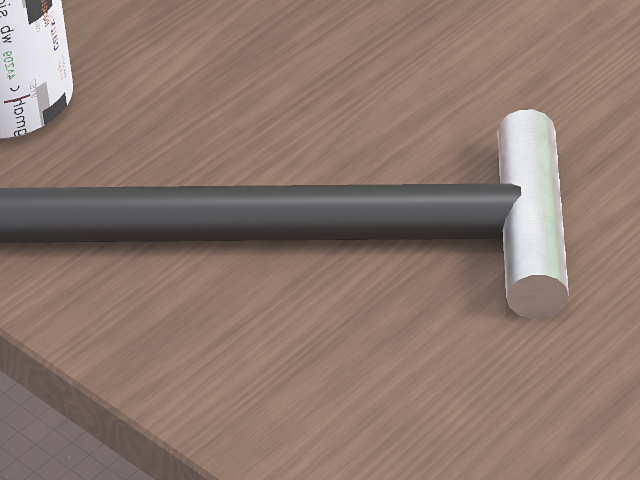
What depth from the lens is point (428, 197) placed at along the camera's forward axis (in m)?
0.986

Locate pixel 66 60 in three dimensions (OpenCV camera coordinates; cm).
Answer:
(-12.2, -8.6, 106.1)

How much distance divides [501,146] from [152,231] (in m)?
0.166

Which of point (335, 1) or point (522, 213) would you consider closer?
point (522, 213)

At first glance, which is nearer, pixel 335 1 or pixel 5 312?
pixel 5 312

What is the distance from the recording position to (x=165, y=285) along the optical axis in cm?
98.6

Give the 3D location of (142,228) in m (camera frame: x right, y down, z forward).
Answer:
(-0.080, -0.005, 0.991)

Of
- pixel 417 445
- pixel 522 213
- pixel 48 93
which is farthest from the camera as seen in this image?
pixel 48 93

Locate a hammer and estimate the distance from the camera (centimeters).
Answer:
(336, 213), 98.6 centimeters

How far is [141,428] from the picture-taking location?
0.925m

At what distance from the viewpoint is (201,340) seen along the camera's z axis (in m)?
0.961

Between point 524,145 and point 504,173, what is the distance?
16 millimetres

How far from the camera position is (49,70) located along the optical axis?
3.429 ft

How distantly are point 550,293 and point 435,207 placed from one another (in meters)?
0.068

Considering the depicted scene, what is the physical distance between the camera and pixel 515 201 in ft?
3.226

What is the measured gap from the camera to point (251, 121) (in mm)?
1067

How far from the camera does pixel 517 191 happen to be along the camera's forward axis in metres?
0.986

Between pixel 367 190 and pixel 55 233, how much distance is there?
0.142 meters
